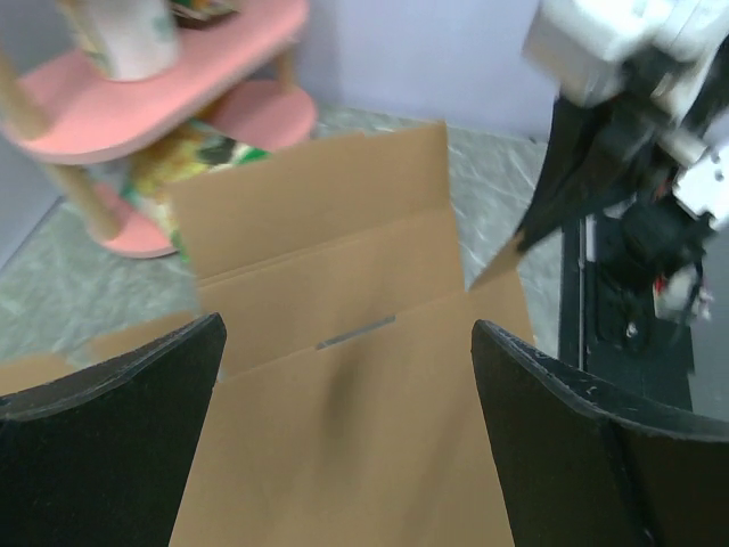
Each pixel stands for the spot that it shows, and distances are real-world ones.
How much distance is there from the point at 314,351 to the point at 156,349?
0.207 m

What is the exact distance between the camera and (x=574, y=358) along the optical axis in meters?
0.524

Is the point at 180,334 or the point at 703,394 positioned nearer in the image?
the point at 180,334

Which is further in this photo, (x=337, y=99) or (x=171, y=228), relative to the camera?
(x=337, y=99)

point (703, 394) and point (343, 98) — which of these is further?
point (343, 98)

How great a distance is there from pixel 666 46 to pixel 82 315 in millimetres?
610

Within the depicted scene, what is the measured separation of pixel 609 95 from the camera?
0.194 metres

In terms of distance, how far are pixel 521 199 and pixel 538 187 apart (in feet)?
1.313

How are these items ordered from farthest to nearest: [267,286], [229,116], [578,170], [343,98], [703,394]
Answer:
[343,98] > [229,116] > [703,394] > [267,286] > [578,170]

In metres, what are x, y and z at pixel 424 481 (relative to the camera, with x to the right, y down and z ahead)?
(0.047, 0.159, 0.344)

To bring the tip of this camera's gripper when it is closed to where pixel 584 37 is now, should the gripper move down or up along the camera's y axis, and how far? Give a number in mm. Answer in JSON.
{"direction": "up", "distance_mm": 109}

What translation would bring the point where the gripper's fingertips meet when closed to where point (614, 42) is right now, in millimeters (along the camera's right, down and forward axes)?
(97, -103, 11)

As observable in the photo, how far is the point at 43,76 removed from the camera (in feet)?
1.575

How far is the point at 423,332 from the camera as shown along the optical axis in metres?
0.334

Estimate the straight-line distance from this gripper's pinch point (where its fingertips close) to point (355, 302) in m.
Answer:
0.163

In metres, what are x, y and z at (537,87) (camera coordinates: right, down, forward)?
(0.273, -0.297, 0.694)

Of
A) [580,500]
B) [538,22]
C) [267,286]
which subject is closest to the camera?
[580,500]

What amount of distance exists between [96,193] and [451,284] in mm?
435

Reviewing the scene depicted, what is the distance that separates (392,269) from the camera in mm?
313

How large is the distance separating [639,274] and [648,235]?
7.4cm

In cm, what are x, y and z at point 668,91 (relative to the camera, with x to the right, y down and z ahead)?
(13.5, -8.2, 19.5)

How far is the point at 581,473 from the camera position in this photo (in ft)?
0.244

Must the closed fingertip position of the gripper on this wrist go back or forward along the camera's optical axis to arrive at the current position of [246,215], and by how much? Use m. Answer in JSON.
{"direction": "forward", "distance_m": 0.116}

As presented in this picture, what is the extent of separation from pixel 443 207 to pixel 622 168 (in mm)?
117

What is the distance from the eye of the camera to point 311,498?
0.326 metres

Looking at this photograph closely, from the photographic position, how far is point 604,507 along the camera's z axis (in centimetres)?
6.7

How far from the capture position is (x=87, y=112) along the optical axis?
452 mm
